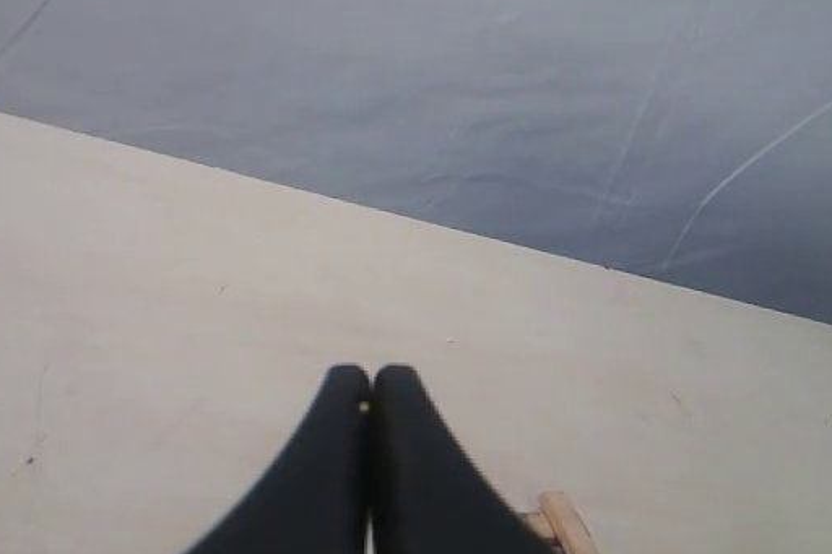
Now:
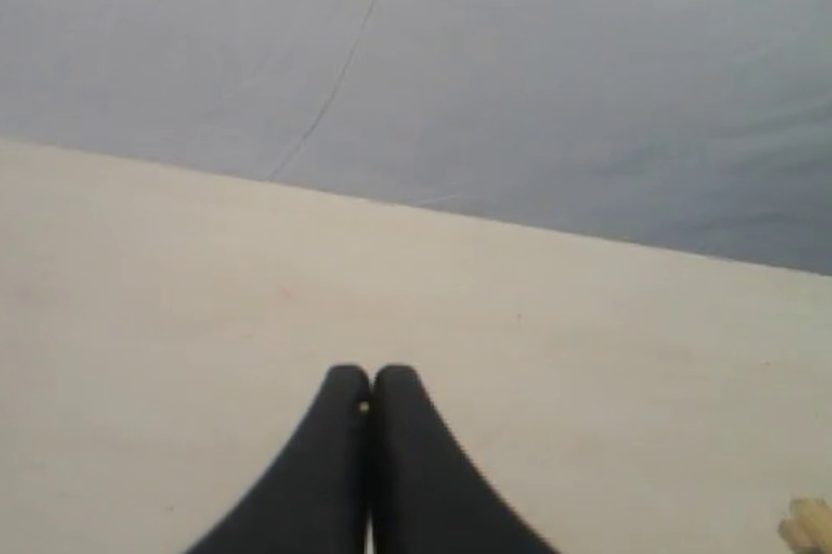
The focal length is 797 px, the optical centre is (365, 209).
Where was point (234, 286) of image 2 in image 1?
out of view
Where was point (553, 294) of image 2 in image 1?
[262, 261]
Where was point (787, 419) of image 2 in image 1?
[454, 400]
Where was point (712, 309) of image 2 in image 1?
[412, 280]
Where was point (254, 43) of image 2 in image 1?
out of view
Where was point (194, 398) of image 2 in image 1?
out of view
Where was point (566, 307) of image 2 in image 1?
[272, 277]
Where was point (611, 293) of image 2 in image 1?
[321, 260]
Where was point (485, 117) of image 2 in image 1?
[222, 48]
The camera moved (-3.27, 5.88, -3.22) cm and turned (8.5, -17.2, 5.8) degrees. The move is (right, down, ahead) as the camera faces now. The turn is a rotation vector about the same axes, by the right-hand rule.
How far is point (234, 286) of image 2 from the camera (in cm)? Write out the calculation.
Same point in image 1: out of view, so can't triangulate
Depth ≈ 52.9 cm
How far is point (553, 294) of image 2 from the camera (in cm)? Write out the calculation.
Same point in image 1: (262, 261)
Lens distortion: small
Without the rotation = (262, 261) rotated by (-8.5, 17.2, -5.8) degrees = (516, 381)
Disparity in y = 381 − 294 = 87 px
Pixels from centre = 381 − 209 = 172 px
Depth = (focal length × move down − pixels from centre × move ahead) ÷ disparity = (797 × 5.88 − 172 × (-3.22)) ÷ 87 = (4686.36 − (-553.84)) ÷ 87 = 5240.2 ÷ 87 = 60.2 cm
